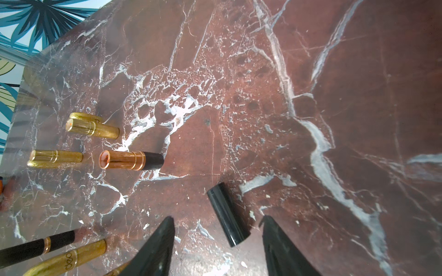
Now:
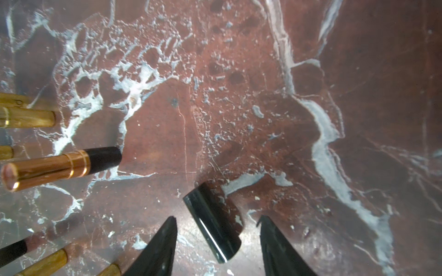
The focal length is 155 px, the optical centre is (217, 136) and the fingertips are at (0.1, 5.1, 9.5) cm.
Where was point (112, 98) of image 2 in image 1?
[162, 119]
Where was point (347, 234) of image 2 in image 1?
[344, 229]
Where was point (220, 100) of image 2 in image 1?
[241, 120]
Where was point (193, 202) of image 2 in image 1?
[215, 198]
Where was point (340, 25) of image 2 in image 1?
[325, 71]
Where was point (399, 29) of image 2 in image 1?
[367, 74]
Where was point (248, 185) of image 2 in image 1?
[260, 185]
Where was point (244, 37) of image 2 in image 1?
[259, 79]
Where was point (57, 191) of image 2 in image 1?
[109, 189]
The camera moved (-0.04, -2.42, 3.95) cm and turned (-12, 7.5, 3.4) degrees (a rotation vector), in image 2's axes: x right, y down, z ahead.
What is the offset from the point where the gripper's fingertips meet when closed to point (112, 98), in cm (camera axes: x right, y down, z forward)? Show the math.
In image 1: (162, 119)
Lens distortion: small
With the camera's turn undone = (162, 119) rotated by (12, -7.5, -3.4) degrees = (133, 87)
Parallax in x = 133 - 112 = 21 px
Pixels from centre = 133 - 217 = -84 px
Depth = (focal length · move right - pixels from centre · move ahead) / parallax = (155 · (-0.04) - (-84) · 3.95) / 21 = (-6.2 - (-331.8)) / 21 = 325.6 / 21 = 15.5 cm
Right of the camera ≈ -10.4 cm
Down from the camera ≈ -3.5 cm
From the fingertips = (right, down, depth) - fingertips = (-10.4, -3.5, 15.5) - (0.1, 5.1, 9.5) = (-10.5, -8.6, 6.0) cm
Would closing now pinch that exact spot? no
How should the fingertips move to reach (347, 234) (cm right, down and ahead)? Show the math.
In image 1: (344, 229)
Lens distortion: small
With the camera's turn undone = (344, 229) rotated by (12, -7.5, -3.4) degrees = (308, 178)
Parallax in y = 178 - 234 = -56 px
Pixels from centre = 178 - 136 = 42 px
Depth = (focal length · move down - pixels from centre · move ahead) / parallax = (155 · (-2.42) - 42 · 3.95) / (-56) = (-375.1 - 165.9) / (-56) = -541 / (-56) = 9.7 cm
Right of the camera ≈ 8.1 cm
Down from the camera ≈ 5.7 cm
From the fingertips = (right, down, depth) - fingertips = (8.1, 5.7, 9.7) - (0.1, 5.1, 9.5) = (8.0, 0.6, 0.2) cm
Would closing now pinch that exact spot? no
